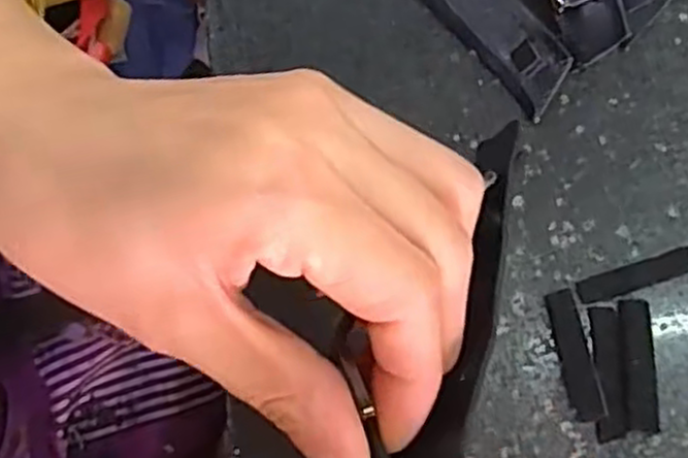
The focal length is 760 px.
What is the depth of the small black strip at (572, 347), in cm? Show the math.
Endpoints: (557, 290), (592, 423)
Actual size ≈ 4.4 cm
Apparent size = √((592 − 557)² + (423 − 290)²) = 138 px
Distance = focal length × actual size / apparent size = 760 × 4.4 / 138 = 24.2 cm
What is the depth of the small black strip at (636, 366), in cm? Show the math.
Endpoints: (634, 298), (644, 434)
Actual size ≈ 4.3 cm
Apparent size = √((644 − 634)² + (434 − 298)²) = 136 px
Distance = focal length × actual size / apparent size = 760 × 4.3 / 136 = 24.0 cm
